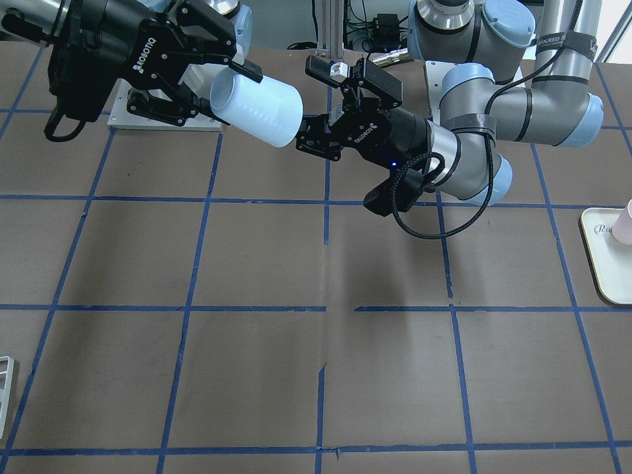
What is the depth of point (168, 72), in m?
0.465
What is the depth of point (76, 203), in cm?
94.2
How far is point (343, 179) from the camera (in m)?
0.997
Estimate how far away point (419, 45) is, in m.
0.961
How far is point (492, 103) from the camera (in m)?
0.624
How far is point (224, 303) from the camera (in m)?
0.848
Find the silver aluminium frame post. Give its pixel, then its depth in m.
(330, 23), 1.109 m
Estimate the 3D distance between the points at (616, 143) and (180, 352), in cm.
106.1
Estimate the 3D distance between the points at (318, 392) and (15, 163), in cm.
82.4
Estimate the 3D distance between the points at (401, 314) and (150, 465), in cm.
47.8
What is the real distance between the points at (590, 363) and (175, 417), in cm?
72.1
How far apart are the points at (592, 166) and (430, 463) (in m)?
0.746
